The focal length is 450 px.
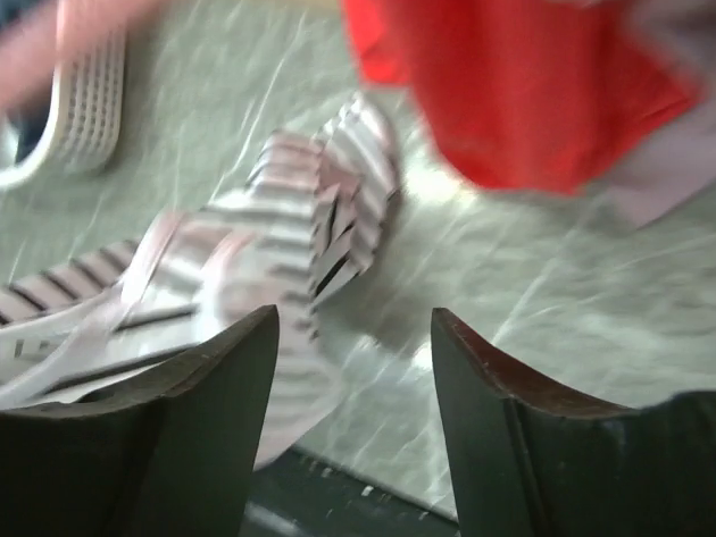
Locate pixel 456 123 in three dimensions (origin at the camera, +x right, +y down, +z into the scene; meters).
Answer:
(0.048, -0.072, 0.217)

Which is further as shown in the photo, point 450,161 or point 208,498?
point 450,161

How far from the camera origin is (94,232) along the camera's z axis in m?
0.500

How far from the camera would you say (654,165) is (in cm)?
27.0

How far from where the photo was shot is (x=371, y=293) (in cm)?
37.0

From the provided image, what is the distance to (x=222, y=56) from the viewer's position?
42.9cm

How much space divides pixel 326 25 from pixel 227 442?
14.92 inches

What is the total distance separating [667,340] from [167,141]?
0.468 meters

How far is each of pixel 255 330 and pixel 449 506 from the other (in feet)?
0.972

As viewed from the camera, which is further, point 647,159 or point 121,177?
point 121,177

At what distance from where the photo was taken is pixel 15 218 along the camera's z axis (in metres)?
0.556

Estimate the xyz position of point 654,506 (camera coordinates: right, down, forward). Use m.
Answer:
(0.026, 0.021, 0.038)

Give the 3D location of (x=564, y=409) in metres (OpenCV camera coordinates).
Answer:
(0.031, 0.021, 0.066)

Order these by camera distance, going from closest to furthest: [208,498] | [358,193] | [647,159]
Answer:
[208,498] → [647,159] → [358,193]

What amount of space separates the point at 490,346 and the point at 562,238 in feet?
0.786

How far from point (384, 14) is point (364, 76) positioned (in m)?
0.222

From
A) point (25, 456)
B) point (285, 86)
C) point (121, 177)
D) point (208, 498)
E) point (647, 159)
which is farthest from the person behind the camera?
point (121, 177)

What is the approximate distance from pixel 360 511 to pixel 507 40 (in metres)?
0.361

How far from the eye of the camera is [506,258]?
32.8cm

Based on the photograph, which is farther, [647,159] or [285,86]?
[285,86]

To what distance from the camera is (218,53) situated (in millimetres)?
431

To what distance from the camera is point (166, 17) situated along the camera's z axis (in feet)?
1.497

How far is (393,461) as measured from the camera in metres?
0.363
